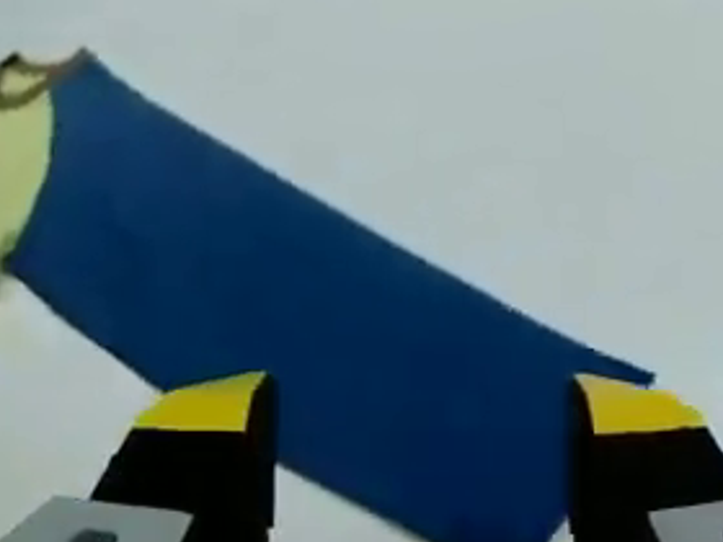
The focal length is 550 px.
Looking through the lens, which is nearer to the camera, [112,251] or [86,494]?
[86,494]

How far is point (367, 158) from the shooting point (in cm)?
26.8

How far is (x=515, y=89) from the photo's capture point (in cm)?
27.8

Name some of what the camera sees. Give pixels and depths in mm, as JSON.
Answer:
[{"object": "table", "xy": [587, 40], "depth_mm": 293}]

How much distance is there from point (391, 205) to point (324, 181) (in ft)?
0.127

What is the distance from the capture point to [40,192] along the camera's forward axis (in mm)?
302

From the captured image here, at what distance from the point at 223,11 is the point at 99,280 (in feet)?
0.888

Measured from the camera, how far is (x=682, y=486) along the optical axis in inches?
2.76

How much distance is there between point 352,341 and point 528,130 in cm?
13.8

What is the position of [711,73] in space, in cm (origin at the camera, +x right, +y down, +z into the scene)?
(20.2, -10.5, 25.4)

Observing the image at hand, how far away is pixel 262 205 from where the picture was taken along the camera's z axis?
0.862ft

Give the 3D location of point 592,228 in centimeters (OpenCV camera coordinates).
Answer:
(9.6, -1.5, 21.6)

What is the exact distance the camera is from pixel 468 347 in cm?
19.8

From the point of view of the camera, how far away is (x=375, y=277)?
0.225 metres

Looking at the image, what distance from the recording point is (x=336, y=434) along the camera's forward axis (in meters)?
0.188

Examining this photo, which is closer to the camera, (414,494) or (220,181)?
(414,494)

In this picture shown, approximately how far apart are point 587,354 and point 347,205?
0.416 feet

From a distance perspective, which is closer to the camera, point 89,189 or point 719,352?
point 719,352
